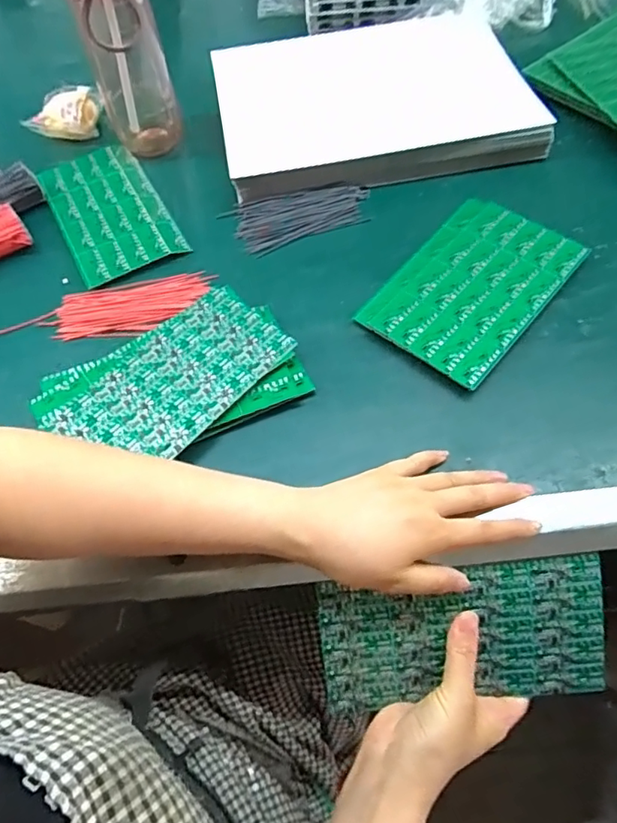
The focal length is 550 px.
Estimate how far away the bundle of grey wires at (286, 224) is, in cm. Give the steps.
Edges: (221, 217), (366, 188)
Real size ≈ 14.8 cm
Size in pixels = √((366 - 221)² + (217 - 188)²) = 148 px
Distance from the camera = focal length × real size / size in pixels = 550 × 14.8 / 148 = 55.0 cm
